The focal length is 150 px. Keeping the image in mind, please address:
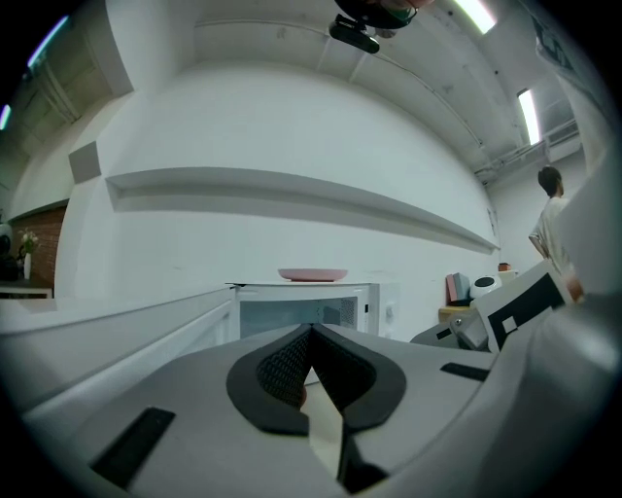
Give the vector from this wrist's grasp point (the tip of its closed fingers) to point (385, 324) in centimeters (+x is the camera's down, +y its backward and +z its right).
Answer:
(14.4, -22.8, 18.9)

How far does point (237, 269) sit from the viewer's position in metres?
0.649

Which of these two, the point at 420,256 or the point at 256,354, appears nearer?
the point at 256,354

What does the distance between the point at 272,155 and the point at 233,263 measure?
54.6 cm

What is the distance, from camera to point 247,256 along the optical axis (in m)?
0.671

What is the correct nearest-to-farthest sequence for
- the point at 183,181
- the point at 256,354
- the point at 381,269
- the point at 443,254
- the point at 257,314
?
1. the point at 256,354
2. the point at 257,314
3. the point at 183,181
4. the point at 381,269
5. the point at 443,254

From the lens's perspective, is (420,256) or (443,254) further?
(443,254)

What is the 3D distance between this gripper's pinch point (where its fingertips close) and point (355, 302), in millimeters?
287

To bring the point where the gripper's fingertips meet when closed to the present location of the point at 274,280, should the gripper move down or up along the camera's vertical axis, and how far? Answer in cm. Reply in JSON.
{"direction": "down", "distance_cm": 9.7}

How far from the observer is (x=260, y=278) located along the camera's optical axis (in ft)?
2.206

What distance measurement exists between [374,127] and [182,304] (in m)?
1.448

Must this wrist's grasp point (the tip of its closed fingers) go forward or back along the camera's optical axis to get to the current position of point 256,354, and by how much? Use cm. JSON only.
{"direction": "back", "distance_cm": 4.7}

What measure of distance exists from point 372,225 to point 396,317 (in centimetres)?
67.7

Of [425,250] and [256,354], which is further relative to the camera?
[425,250]

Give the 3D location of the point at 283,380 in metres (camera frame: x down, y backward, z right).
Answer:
(0.078, -0.069, -0.016)

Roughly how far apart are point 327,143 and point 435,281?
4.458 feet

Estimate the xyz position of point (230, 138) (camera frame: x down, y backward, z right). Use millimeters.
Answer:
(-551, -571, -394)

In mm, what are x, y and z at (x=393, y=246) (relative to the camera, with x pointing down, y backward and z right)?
(-21, -932, 568)

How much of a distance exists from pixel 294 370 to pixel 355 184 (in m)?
0.802

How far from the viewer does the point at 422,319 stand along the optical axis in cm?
92.3

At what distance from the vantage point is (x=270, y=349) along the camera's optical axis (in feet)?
0.228

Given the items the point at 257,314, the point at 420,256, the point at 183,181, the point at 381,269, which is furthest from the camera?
the point at 420,256

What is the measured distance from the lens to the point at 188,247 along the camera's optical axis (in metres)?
0.594

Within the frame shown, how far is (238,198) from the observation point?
70.0 cm

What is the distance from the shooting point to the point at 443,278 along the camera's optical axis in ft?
3.517

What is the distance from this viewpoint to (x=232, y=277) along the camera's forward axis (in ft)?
2.089

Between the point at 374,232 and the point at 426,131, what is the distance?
6.268 feet
